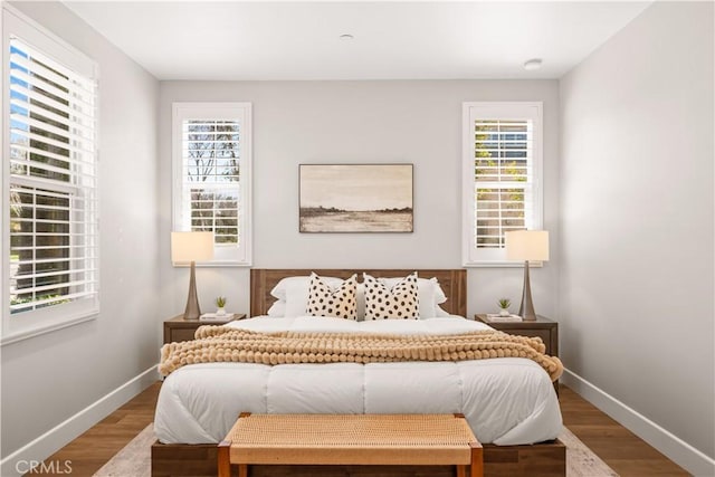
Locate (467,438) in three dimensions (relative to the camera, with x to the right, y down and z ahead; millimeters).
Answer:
(470, 854, 2303)

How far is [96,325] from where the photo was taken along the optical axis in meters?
3.72

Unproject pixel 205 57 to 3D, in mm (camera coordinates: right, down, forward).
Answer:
(-1215, -1442, 4297)

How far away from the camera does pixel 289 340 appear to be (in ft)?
10.1

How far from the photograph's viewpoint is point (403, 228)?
16.0ft

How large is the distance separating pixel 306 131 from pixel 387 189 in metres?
0.91

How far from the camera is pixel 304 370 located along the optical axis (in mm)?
2738

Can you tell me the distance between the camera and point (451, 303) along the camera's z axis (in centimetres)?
483

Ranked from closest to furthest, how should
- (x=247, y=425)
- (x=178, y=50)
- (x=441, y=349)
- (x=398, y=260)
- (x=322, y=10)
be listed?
(x=247, y=425) < (x=441, y=349) < (x=322, y=10) < (x=178, y=50) < (x=398, y=260)

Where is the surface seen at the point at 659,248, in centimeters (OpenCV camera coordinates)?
(182, 6, 325)

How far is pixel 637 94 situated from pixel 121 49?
3708 mm

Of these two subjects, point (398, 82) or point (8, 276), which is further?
point (398, 82)

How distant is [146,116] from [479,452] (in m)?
3.85

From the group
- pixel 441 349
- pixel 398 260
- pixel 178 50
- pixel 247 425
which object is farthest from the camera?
pixel 398 260

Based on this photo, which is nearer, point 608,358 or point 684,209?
point 684,209

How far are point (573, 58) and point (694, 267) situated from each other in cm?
213

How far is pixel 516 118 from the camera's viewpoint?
192 inches

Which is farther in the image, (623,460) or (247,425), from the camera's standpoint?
(623,460)

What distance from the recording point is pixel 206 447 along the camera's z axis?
255 cm

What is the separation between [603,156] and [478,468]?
2694 millimetres

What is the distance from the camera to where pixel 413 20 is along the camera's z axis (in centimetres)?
356

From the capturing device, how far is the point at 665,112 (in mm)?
3193

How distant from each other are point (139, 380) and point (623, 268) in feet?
12.5
